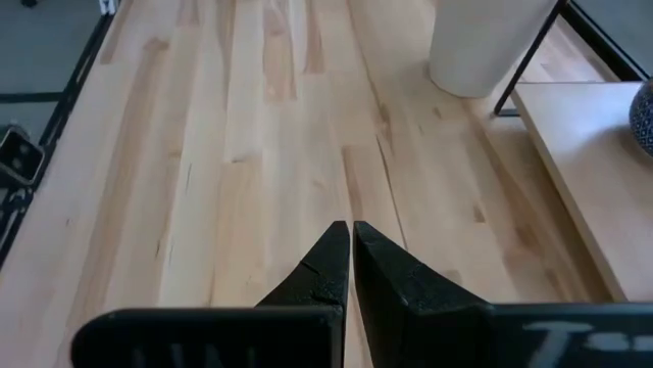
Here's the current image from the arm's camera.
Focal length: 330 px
* **distance camera to point (500,178) (m):** 0.361
* **true distance point (480,37) to point (337,26) (m):** 0.243
* **point (296,108) distance from lens (m):** 0.413
* **sensor-to-point (230,110) distance (m):** 0.408
* **viewer distance to point (337,26) (m):** 0.520
* **range to point (480,37) (m):** 0.350
* **point (397,337) camera distance (m):** 0.066
